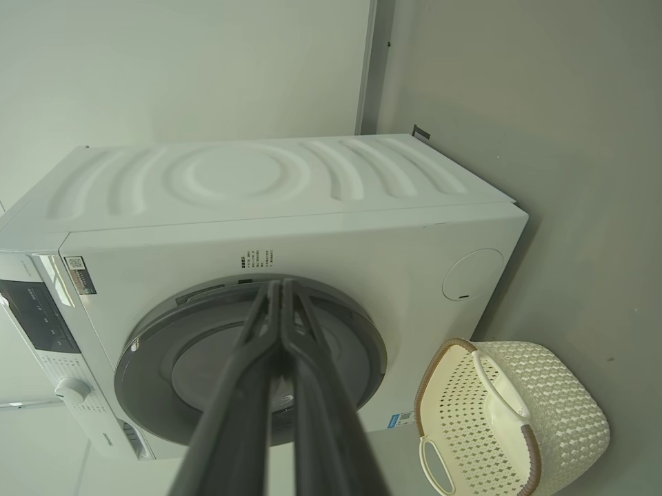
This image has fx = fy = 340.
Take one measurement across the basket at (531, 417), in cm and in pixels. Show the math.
Real span ≈ 30.3 cm
Edge pixels: (416, 417), (605, 417)
Apparent span = 605 - 416 = 189 px
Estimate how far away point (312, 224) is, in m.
0.480
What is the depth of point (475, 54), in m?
0.646
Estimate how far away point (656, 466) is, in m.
0.366
